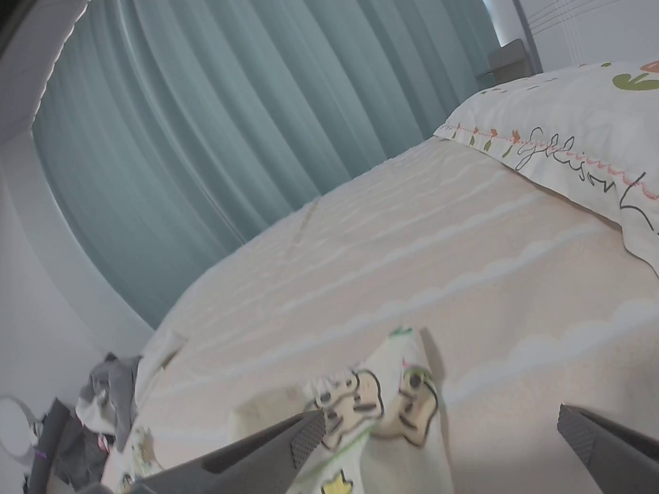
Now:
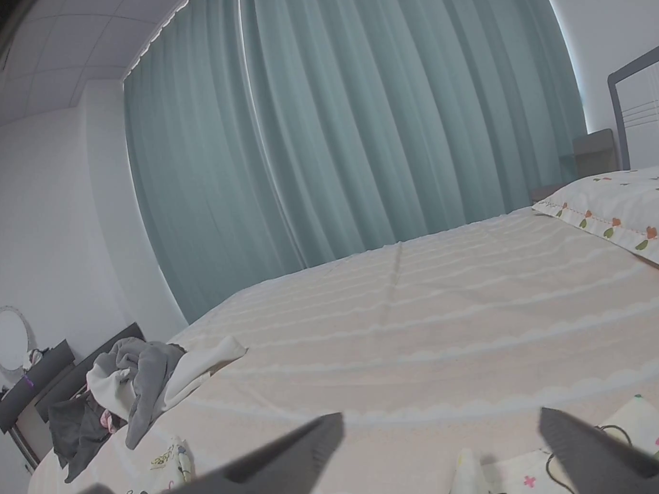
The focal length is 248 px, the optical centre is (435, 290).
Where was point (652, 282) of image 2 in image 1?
[505, 189]
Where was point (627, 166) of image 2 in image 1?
[541, 76]
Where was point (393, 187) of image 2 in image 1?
[307, 143]
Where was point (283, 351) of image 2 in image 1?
[210, 331]
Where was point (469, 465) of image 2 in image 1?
[268, 388]
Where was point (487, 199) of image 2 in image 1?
[405, 133]
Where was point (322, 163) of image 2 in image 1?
[232, 137]
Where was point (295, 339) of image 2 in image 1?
[219, 317]
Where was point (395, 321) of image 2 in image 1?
[283, 279]
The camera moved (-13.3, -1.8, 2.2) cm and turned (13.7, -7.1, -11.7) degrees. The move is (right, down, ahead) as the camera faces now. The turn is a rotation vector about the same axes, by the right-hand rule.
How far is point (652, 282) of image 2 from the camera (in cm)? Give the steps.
In image 1: (505, 189)
Lens distortion: too large to triangulate
Estimated depth ≈ 23.3 cm
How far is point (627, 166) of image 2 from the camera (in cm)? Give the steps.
In image 1: (541, 76)
Lens distortion: too large to triangulate
Estimated depth ≈ 72.7 cm
